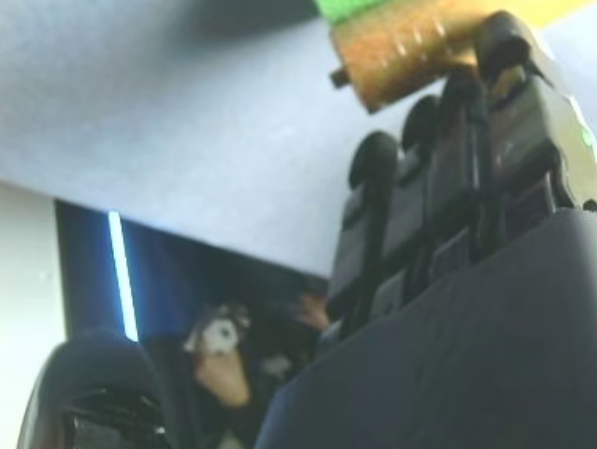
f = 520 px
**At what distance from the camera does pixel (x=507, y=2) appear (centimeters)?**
roughly 15.1 cm

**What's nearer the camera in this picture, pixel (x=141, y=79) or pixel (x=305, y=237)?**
pixel (x=141, y=79)

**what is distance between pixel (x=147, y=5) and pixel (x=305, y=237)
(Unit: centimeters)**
roughly 21.4 cm

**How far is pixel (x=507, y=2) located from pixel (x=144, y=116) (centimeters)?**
roughly 17.4 cm

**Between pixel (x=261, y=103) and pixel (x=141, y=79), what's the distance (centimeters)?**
roughly 5.8 cm

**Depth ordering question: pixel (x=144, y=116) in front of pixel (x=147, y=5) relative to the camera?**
no

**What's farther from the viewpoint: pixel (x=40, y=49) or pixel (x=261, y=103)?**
pixel (x=261, y=103)

